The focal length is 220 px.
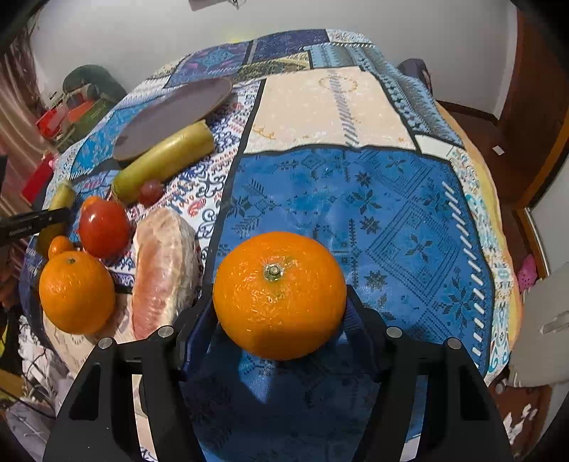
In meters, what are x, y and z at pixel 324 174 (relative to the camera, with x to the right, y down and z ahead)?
(0.036, -0.047, 0.161)

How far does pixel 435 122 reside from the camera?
7.35 inches

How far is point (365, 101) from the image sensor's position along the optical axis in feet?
0.690

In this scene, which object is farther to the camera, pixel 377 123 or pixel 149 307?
pixel 377 123

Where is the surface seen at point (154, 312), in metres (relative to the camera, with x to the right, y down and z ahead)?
(-0.074, 0.046, 0.111)

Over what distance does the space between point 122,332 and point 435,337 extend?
20.1 centimetres

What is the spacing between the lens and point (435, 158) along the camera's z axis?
15.9 cm

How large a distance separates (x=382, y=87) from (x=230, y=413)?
0.368m

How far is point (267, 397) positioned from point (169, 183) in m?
0.189

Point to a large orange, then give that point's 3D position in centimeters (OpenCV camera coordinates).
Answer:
[279,294], at (0.1, 2.3, 8.2)

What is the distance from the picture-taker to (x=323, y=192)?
154mm

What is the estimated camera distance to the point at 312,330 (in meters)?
0.081

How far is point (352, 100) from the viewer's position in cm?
21.4

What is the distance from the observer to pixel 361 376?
9.3cm

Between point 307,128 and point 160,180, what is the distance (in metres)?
0.150

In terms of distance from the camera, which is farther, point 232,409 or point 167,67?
point 167,67

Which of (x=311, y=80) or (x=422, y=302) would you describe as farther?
(x=311, y=80)

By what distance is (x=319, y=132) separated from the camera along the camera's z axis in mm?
189
